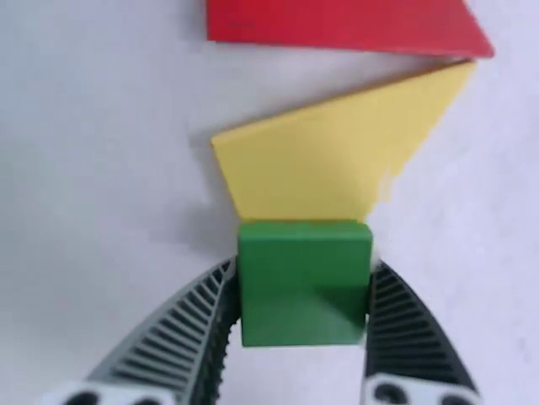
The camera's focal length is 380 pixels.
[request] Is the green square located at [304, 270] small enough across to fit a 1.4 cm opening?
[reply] No
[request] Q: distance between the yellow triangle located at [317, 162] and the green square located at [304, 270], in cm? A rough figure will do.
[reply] 3
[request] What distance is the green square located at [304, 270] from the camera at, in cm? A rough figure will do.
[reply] 10
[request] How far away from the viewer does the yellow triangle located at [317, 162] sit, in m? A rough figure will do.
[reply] 0.10
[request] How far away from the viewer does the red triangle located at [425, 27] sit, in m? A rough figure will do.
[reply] 0.09
